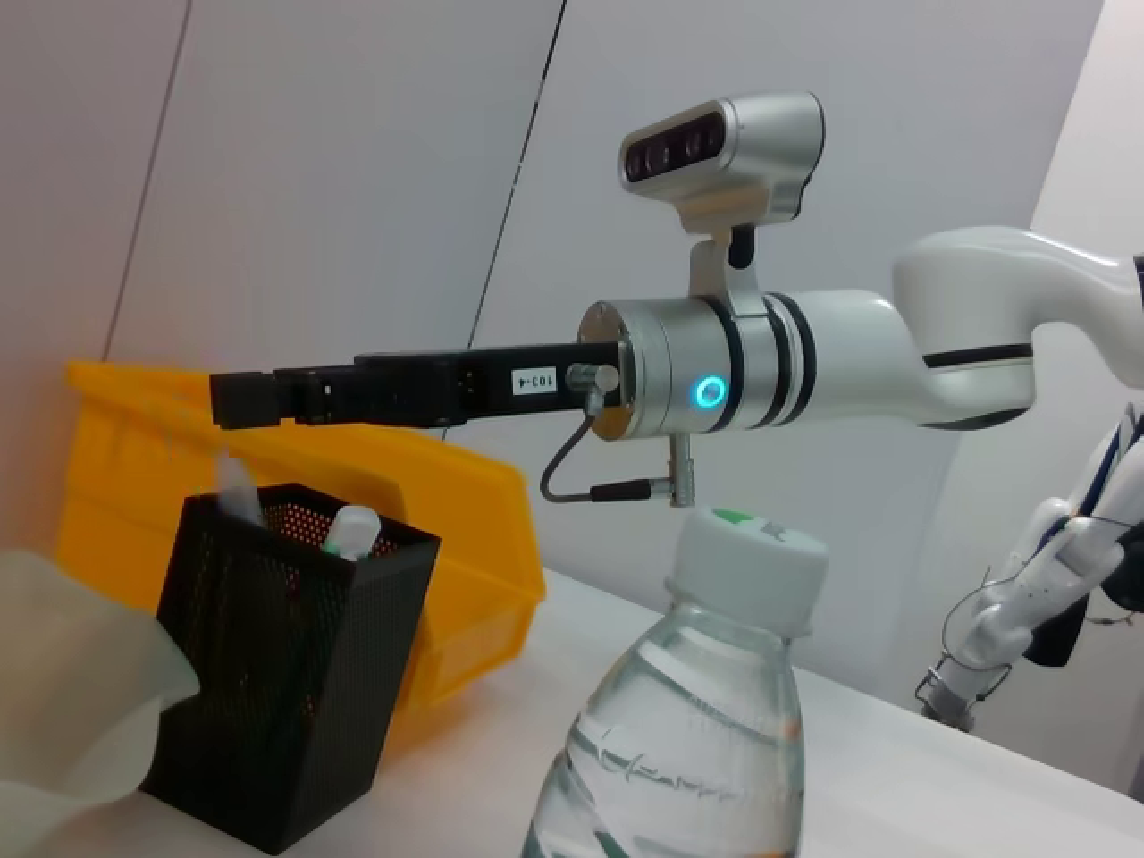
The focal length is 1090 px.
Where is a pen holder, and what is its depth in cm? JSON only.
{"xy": [292, 633], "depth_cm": 37.9}
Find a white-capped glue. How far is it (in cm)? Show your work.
Location: (354, 528)
Edges: (333, 523), (375, 541)
Size in the image = √((375 − 333)² + (541 − 523)²) = 46 px
Physical size ≈ 1.7 cm
Depth = focal length × physical size / size in the image = 1090 × 1.7 / 46 = 40.3 cm
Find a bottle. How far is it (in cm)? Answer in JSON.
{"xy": [676, 764], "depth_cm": 22.2}
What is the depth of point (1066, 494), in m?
2.214
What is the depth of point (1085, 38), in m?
0.779
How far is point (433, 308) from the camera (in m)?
0.843
